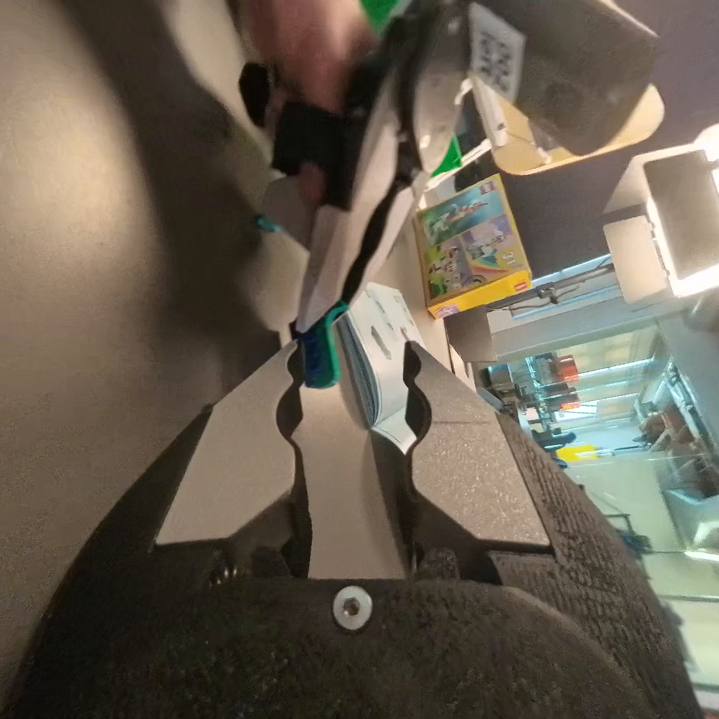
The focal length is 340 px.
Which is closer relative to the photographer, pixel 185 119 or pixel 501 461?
pixel 501 461

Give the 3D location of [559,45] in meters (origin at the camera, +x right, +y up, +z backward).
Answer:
(0.079, 0.123, -0.140)

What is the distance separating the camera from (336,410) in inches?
8.62

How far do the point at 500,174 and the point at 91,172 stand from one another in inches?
76.65

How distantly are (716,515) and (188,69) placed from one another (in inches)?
256.66

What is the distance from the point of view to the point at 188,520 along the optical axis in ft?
0.212

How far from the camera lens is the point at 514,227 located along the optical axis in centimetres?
48.7

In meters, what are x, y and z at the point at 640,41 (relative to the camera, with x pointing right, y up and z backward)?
(0.103, 0.116, -0.131)

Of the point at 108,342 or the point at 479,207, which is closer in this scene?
the point at 108,342

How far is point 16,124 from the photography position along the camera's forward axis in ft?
0.354

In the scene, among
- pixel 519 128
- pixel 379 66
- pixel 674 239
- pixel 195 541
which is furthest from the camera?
pixel 519 128

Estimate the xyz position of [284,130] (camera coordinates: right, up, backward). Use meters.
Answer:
(-0.036, 0.108, -0.165)

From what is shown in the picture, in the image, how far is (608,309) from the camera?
188.98 inches

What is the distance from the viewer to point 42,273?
10.2 cm

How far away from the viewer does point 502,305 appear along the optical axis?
2.862 ft

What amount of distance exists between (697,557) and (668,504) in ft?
2.172

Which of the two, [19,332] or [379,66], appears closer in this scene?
[19,332]

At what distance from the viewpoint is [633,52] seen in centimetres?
13.2

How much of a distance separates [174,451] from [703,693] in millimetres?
6753

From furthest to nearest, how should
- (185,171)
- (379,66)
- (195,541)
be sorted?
(185,171) > (379,66) > (195,541)

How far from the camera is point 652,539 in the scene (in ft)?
15.081

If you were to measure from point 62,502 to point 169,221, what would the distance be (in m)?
0.115

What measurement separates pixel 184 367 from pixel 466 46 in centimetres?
19.9
